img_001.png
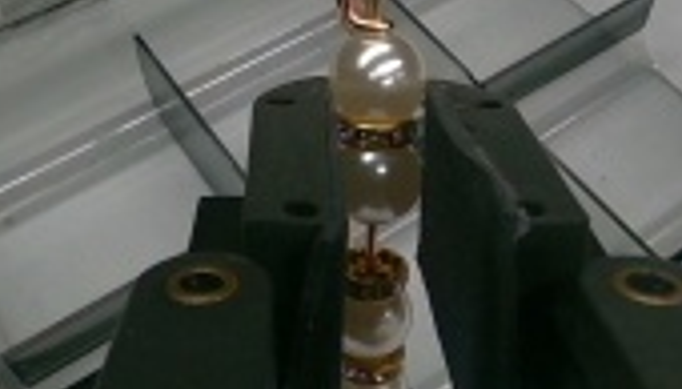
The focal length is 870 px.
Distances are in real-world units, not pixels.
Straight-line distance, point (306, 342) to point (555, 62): 15.2 cm.
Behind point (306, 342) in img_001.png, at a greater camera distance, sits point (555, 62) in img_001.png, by 13.3 cm.
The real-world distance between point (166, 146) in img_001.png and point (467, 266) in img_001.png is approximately 14.3 cm.
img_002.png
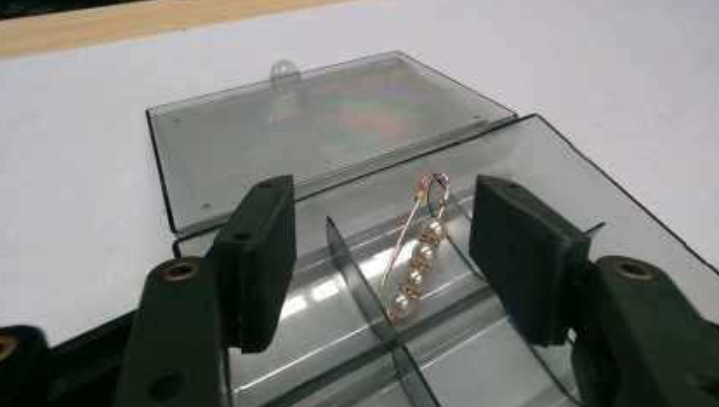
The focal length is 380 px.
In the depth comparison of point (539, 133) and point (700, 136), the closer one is point (539, 133).
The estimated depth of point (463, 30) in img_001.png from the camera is 24.2 cm.
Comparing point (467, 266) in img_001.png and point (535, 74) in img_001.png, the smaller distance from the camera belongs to point (467, 266) in img_001.png.
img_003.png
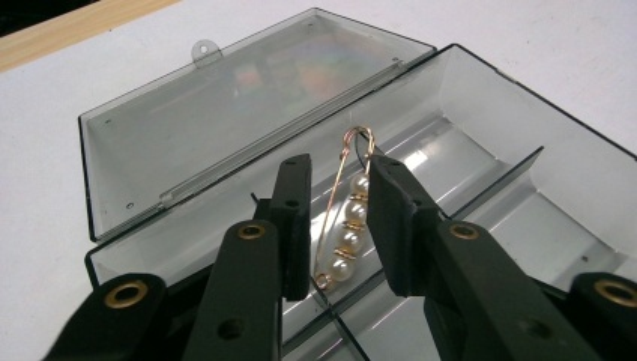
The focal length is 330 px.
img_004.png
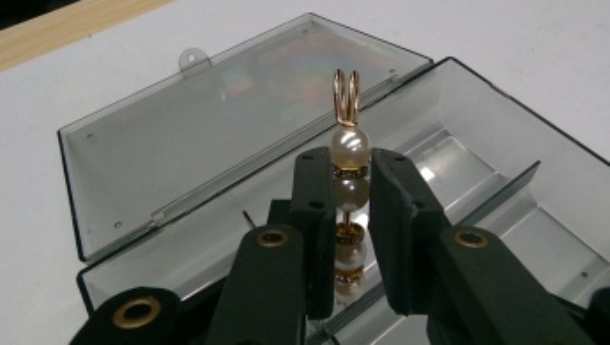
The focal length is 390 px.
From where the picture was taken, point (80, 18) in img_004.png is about 33.8 cm away.
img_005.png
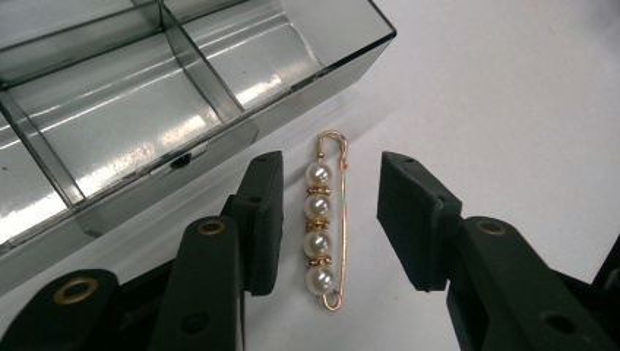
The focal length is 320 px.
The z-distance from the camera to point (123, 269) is 10.9 cm.
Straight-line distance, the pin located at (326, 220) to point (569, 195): 15.9 cm.
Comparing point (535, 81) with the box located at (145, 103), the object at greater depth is point (535, 81).
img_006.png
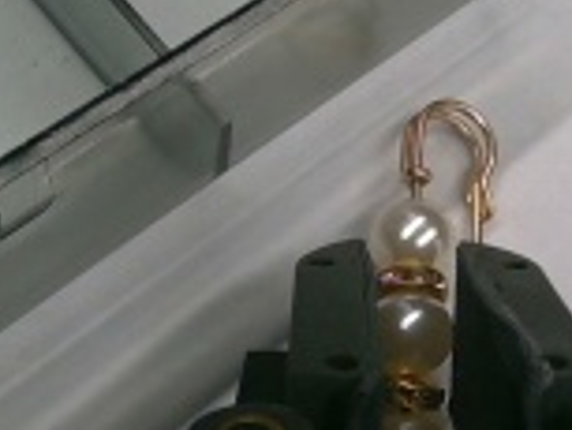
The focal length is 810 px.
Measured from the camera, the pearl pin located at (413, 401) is 9.1 cm away.
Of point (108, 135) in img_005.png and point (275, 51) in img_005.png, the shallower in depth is point (108, 135) in img_005.png.
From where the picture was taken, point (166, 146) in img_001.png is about 22.1 cm away.
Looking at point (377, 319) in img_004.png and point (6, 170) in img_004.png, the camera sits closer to point (377, 319) in img_004.png.
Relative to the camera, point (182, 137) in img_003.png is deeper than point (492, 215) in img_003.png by 4.0 cm.
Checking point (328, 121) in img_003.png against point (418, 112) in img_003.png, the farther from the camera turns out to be point (418, 112) in img_003.png.
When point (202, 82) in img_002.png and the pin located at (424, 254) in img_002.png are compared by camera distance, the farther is point (202, 82) in img_002.png.
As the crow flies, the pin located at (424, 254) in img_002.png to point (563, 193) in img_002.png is 8.2 cm.
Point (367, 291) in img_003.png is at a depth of 13.2 cm.
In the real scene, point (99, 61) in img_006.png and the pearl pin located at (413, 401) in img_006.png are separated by 6.4 cm, point to point.
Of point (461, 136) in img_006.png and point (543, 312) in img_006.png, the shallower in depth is point (543, 312) in img_006.png.
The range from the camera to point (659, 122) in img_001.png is 22.7 cm.
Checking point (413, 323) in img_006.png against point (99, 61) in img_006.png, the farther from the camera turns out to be point (99, 61) in img_006.png.
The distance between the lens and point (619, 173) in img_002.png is 23.4 cm.
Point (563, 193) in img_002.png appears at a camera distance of 19.5 cm.
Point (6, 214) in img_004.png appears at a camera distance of 21.3 cm.
